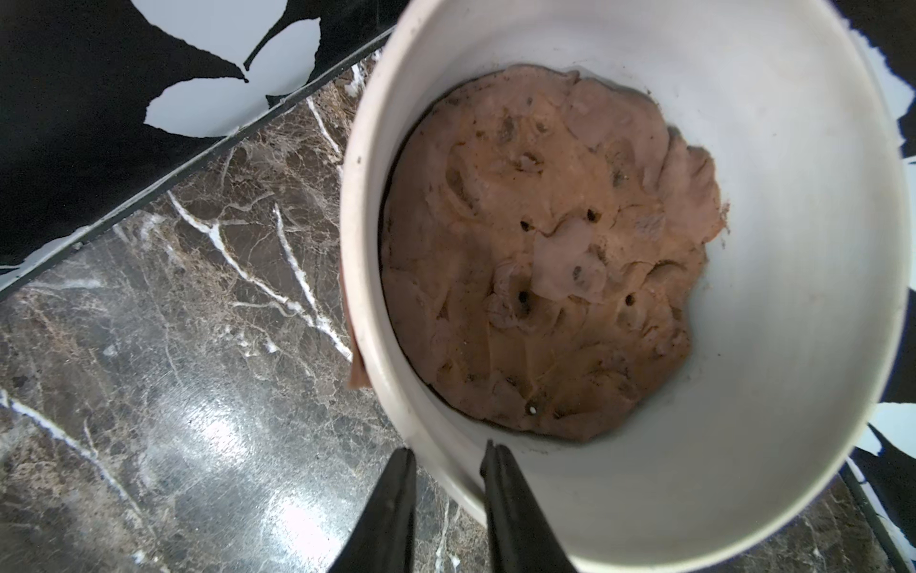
Query: how do i move the hand so it points straight at the lumpy brown soil mass at (545, 248), left/right and up/down
Answer in a sentence.
Result: Relative to where the gripper currently aims, the lumpy brown soil mass at (545, 248) lies 4.6 cm to the right and 3.0 cm up.
Query: How far is the lumpy brown soil mass at (545, 248) beyond where the jaws currently end, along the gripper axis? Answer in a sentence.
Result: The along-axis distance from the fingertips to the lumpy brown soil mass at (545, 248) works out to 8.1 cm.
